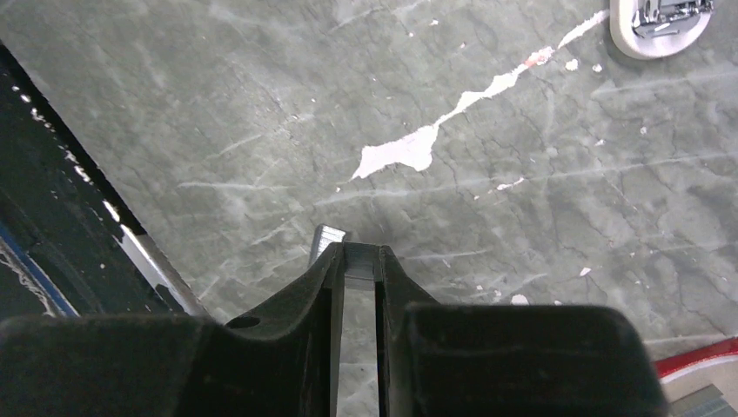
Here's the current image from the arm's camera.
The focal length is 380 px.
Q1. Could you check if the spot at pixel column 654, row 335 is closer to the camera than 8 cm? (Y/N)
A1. N

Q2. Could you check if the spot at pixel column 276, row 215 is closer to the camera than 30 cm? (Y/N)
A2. Y

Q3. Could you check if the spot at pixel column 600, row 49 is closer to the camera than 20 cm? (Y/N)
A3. Y

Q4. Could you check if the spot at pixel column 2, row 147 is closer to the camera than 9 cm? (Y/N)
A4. N

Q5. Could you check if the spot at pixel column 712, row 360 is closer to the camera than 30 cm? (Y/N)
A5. Y

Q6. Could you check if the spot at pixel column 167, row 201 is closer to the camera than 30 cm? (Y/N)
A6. Y

